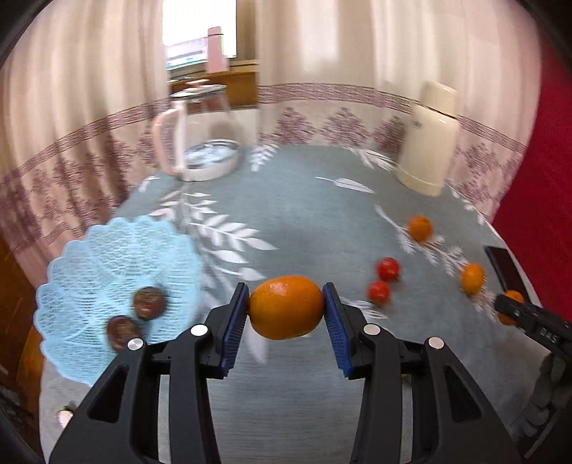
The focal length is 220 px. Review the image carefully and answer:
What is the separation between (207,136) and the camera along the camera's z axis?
0.56 meters

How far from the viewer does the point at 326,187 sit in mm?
391

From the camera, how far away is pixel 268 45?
1.249 feet

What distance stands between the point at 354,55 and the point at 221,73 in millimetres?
371

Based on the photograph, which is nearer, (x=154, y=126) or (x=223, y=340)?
(x=223, y=340)

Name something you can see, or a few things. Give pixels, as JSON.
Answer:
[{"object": "blue lace basket", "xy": [107, 250]}]

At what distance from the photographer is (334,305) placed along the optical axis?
3.75 inches

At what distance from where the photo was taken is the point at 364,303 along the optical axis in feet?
0.72

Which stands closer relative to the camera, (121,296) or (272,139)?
(121,296)

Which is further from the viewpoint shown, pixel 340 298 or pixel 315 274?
pixel 315 274

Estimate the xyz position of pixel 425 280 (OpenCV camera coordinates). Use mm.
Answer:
(182, 60, 236)

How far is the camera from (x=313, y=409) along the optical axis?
0.14m

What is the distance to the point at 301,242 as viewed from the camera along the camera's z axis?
0.29m

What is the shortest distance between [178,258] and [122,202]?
0.63 meters

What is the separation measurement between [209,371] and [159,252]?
0.22 meters

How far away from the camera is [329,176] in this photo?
1.389 ft

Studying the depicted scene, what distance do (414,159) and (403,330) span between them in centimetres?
35.3

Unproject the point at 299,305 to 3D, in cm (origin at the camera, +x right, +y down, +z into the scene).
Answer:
(0.7, 3.4, 10.0)
